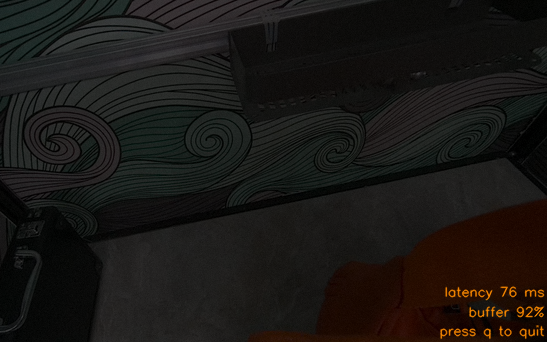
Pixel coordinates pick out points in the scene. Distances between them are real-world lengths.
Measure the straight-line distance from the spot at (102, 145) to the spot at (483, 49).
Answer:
Approximately 0.596 m.
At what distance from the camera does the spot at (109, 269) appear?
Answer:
Approximately 0.571 m.
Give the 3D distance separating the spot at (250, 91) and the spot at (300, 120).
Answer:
Approximately 0.274 m.
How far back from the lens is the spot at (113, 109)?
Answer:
Approximately 0.477 m.
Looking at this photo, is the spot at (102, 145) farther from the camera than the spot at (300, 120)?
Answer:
No.
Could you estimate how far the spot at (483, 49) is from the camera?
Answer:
Approximately 0.424 m.
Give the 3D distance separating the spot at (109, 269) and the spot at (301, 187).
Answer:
Approximately 0.505 m.
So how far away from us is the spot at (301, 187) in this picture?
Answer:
Approximately 0.765 m.
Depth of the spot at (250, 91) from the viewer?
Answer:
Approximately 0.366 m.
